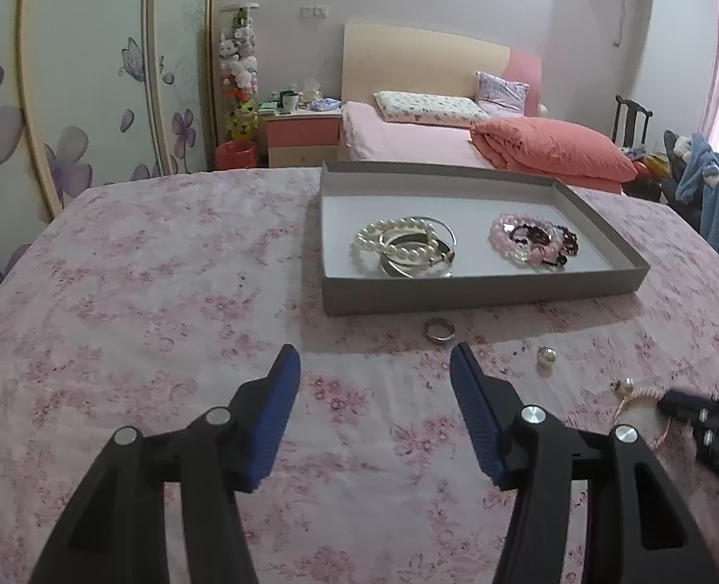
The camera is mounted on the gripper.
Q1. Locate a pink bed with one point. Answer 'N/A' if you can't see it.
A1. x=459, y=134

Q2. Guess how far the spot at x=606, y=103 is from the lens. (Unit: millimetres) Number only.
A2. 2027

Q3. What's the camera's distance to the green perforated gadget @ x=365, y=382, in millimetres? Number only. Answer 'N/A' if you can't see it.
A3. N/A

